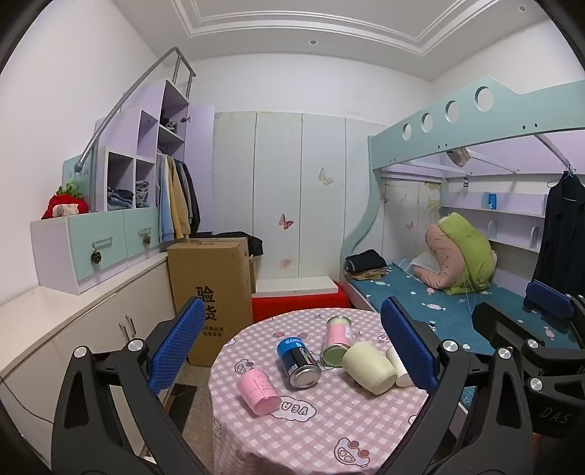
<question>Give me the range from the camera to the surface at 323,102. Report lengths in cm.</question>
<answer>Roughly 179.8 cm from the viewpoint.</answer>
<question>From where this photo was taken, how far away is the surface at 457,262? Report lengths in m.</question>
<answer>I'd estimate 1.279 m.</answer>
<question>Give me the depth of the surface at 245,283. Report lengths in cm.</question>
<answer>Approximately 127.6 cm.</answer>
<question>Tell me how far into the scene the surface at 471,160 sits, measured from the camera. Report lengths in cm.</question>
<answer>Somewhere near 152.5 cm.</answer>
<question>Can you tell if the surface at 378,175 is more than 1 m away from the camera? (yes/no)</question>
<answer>Yes.</answer>
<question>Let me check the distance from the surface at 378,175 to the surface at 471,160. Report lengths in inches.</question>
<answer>roughly 38.2 in</answer>
